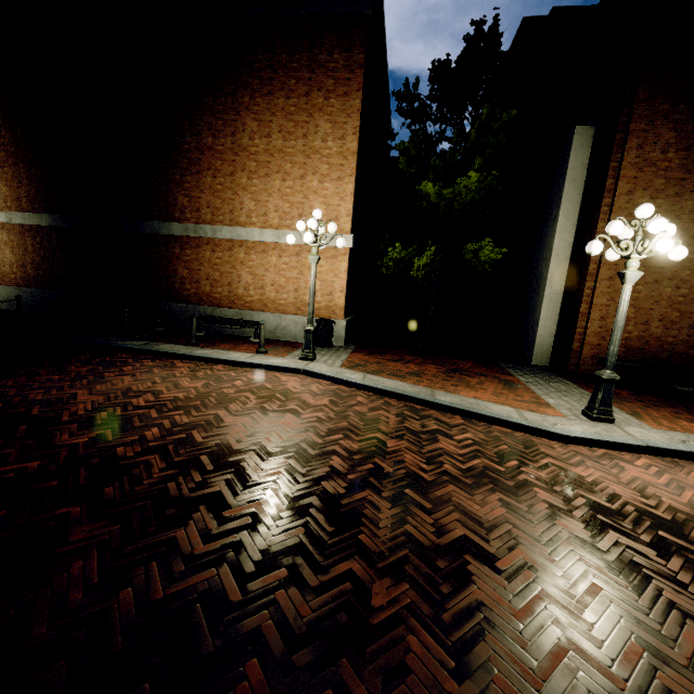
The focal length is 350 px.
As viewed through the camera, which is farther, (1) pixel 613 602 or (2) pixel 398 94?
(2) pixel 398 94

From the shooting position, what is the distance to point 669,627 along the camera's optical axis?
243 centimetres

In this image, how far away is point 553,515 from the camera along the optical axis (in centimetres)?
358

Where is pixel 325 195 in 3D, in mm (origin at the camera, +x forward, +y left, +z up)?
(10680, 651, 4656)

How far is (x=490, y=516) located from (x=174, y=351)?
7752 millimetres

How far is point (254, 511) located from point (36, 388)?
5085 mm

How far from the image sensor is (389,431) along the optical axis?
532 centimetres

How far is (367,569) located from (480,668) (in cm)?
92

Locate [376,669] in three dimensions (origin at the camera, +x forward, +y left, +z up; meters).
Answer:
(2.00, -0.17, -1.86)

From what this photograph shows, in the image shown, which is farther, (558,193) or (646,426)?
(558,193)

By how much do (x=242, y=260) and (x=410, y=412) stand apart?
8034mm

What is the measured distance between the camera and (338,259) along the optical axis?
10938 mm

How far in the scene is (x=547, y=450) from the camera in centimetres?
512

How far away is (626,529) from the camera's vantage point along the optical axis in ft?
11.3

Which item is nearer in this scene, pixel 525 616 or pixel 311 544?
pixel 525 616

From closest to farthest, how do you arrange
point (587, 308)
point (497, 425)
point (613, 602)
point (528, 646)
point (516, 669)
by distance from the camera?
point (516, 669) → point (528, 646) → point (613, 602) → point (497, 425) → point (587, 308)

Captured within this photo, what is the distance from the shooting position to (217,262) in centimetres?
1159

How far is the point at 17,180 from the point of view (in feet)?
40.1

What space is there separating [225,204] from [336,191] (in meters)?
3.68

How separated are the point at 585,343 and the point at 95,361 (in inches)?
507

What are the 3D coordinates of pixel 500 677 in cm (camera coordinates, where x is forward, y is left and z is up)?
(201, -89, -192)

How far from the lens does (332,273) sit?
11.0 m

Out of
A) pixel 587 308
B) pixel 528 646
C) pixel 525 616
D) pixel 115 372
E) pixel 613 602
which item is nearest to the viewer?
pixel 528 646
